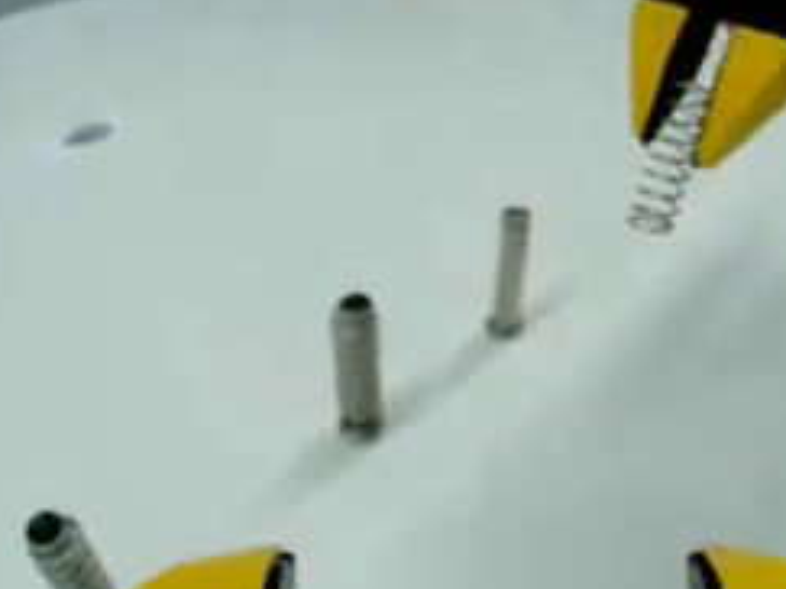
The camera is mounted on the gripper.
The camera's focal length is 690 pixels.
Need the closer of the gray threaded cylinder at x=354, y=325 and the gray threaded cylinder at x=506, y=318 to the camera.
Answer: gray threaded cylinder at x=354, y=325
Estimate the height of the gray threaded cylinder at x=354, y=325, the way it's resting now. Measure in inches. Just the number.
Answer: 2.2
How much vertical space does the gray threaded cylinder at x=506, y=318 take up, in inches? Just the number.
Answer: 2.2
